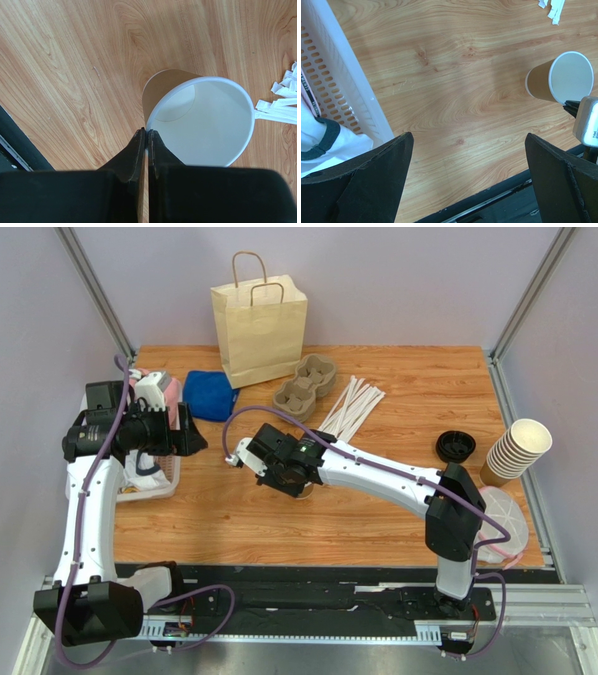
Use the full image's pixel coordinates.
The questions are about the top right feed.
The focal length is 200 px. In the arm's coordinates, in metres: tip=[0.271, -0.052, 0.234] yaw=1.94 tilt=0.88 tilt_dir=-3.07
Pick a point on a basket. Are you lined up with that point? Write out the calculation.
Basket: pixel (338, 83)
Going straight down, the gripper lands at: (427, 118)
Gap right in the image ~ -0.135 m
Gap up in the image ~ 0.055 m
Image right, in the arm's axes = (cos(yaw), sin(yaw)) = (cos(1.94), sin(1.94)) = (-0.361, 0.933)
Image up, in the arm's axes = (-sin(yaw), cos(yaw)) = (-0.933, -0.361)
Move = gap right * image right + gap up * image up = -0.135 * (-0.361, 0.933) + 0.055 * (-0.933, -0.361) = (-0.003, -0.146) m
Goal = tip + move = (0.271, -0.052) + (-0.003, -0.146) = (0.268, -0.198) m
Distance to move = sqrt((-0.003)**2 + (-0.146)**2) = 0.146 m
Lined up (within 0.02 m)? 0.146 >= 0.02, so no
